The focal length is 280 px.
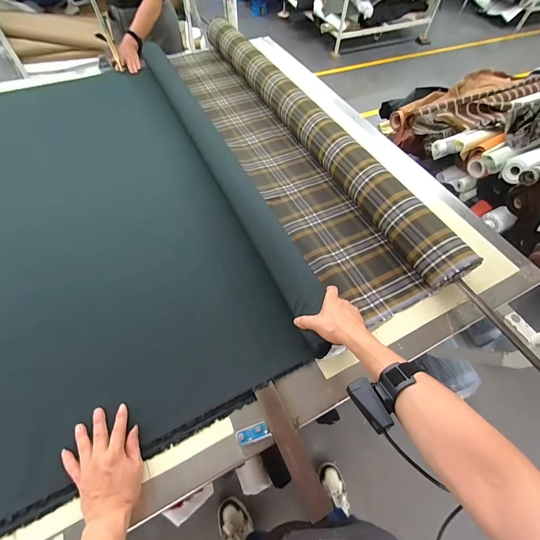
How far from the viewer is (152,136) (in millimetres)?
1053

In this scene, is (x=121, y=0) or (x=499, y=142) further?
(x=499, y=142)

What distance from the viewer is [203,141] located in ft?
2.86

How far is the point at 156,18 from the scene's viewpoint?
1307mm

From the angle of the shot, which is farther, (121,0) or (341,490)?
(121,0)

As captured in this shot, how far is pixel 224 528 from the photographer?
103.6 centimetres

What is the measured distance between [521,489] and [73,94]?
5.548 feet

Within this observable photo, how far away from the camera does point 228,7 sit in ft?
4.44

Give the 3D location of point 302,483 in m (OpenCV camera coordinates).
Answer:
(0.054, 0.352, 0.455)

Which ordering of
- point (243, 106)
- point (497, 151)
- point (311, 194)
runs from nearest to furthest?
1. point (311, 194)
2. point (243, 106)
3. point (497, 151)

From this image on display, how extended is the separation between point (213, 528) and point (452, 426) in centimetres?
121.1

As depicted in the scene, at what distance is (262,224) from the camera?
2.135 ft

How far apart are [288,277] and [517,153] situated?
1.80 meters

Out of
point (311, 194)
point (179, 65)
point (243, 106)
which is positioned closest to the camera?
point (311, 194)

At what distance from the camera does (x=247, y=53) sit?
1.09m

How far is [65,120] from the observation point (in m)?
1.09

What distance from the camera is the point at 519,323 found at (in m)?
0.68

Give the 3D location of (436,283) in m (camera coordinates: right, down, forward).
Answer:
(0.382, 0.030, 0.632)

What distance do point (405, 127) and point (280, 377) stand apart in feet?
7.29

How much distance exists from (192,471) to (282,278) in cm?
39.2

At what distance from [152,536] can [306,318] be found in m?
1.21

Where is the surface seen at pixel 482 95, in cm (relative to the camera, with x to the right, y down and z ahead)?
(158.5, -130.4, 205.8)
